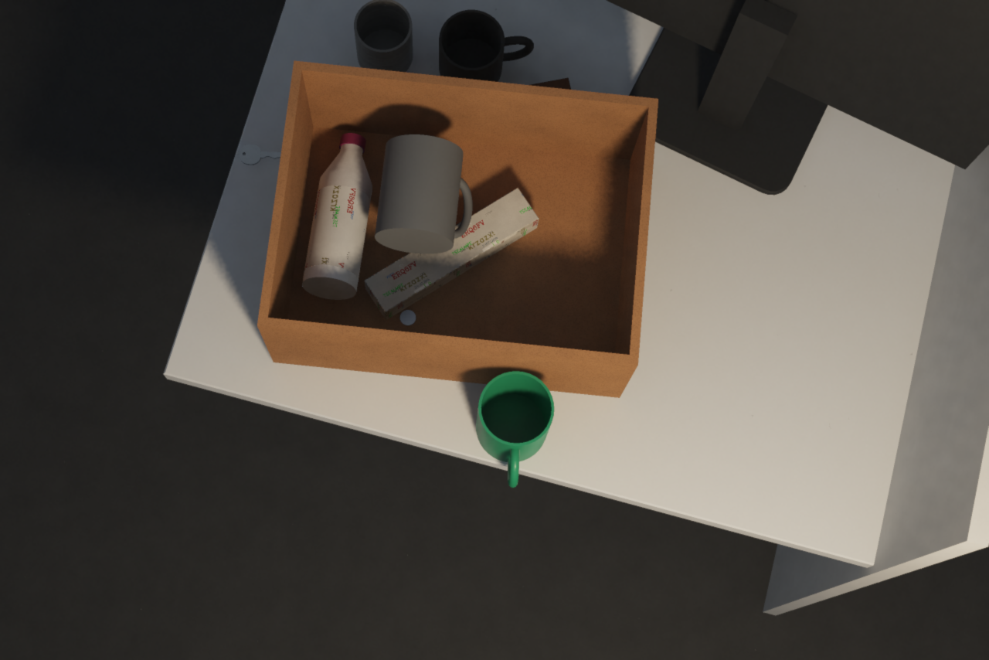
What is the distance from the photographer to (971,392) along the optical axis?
1560mm

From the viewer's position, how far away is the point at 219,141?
2.50m

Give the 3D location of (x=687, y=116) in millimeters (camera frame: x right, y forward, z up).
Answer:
(231, 1879, 257)

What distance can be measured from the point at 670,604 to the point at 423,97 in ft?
3.16

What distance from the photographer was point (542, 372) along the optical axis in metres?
1.71

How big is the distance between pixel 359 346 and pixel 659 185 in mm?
434

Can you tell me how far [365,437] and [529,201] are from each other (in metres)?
0.67

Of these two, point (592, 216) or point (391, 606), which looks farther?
point (391, 606)

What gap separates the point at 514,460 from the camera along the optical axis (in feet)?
5.52

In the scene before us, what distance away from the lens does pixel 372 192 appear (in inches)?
72.76

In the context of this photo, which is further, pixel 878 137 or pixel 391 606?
pixel 391 606

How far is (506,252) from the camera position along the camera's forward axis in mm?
1836

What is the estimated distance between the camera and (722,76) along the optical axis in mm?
1766

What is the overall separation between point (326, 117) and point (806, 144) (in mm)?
573

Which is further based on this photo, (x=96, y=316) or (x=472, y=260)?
(x=96, y=316)

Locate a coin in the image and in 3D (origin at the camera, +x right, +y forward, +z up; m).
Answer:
(407, 318), at (-0.101, 1.810, 0.014)

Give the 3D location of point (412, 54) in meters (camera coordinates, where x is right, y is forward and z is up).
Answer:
(-0.098, 1.890, 0.333)

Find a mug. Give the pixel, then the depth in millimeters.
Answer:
[477, 46], 1897 millimeters

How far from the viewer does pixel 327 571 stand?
2.34 metres
